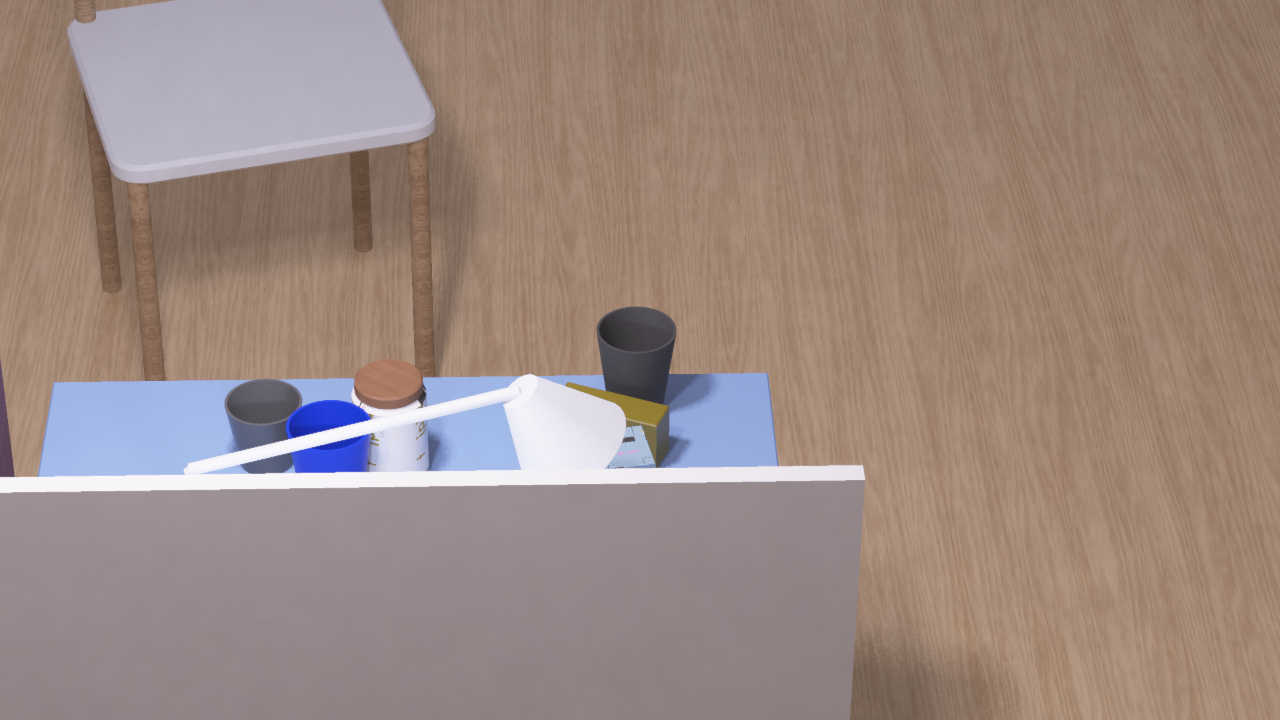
Operator: Please tell me the depth of the jar seen at (391, 397) as seen from the camera. Give it in feet. Number only.
Robot: 11.7
Operator: If you measured from the camera, how much farther would the spot at pixel (312, 362) be than the cup seen at (262, 420), in feet? Number only.
Robot: 4.1
Operator: Camera-to-spot at pixel (409, 373) range, in feet? Number only.
Robot: 11.8
Operator: Is the camera more than 23 feet away from the spot at pixel (501, 428)?
Robot: nope
Operator: How far is the spot at pixel (370, 387) from where the picture was taken, in feet? Number only.
Robot: 11.8
Operator: Let me know the depth of the spot at pixel (1118, 175). Give it in feet. Number only.
Robot: 17.6
